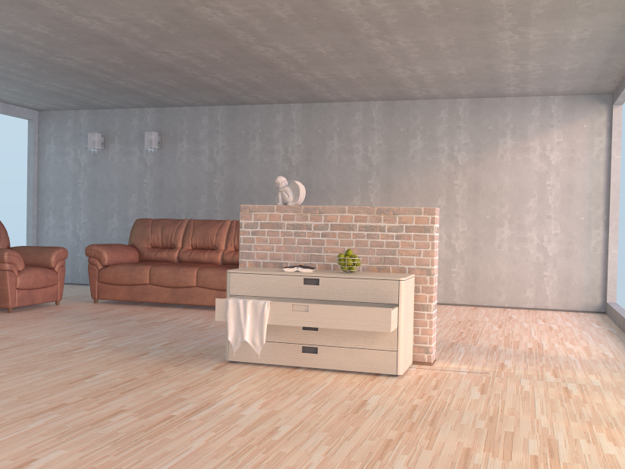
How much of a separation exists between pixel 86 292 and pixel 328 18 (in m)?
5.23

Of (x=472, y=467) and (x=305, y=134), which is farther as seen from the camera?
(x=305, y=134)

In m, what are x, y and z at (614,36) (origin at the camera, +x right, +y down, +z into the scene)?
(2.40, -1.57, 5.29)

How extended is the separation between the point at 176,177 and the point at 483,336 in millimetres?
5026

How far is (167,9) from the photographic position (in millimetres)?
4961

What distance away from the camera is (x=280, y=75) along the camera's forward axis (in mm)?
7023

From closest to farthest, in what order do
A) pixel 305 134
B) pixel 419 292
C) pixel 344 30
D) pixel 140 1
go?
pixel 419 292, pixel 140 1, pixel 344 30, pixel 305 134

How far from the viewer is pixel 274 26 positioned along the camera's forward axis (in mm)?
5309

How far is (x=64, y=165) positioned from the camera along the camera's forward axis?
9674mm

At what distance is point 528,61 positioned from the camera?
20.2 feet

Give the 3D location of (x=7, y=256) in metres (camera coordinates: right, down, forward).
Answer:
(-2.92, 0.21, 6.52)

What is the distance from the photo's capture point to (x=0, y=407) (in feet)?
10.8

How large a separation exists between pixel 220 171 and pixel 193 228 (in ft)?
4.11

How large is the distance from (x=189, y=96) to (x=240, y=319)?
4840 millimetres

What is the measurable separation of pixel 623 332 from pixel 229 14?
4433 mm

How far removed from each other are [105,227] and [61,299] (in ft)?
7.56

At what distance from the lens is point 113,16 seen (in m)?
5.16

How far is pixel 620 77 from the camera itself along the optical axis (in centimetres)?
664

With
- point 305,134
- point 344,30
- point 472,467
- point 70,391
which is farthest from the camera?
point 305,134

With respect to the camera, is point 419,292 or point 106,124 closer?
point 419,292

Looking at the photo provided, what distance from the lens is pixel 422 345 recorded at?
4488 mm

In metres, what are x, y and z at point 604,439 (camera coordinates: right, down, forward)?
(1.29, 0.91, 2.93)

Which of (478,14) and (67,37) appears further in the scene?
(67,37)
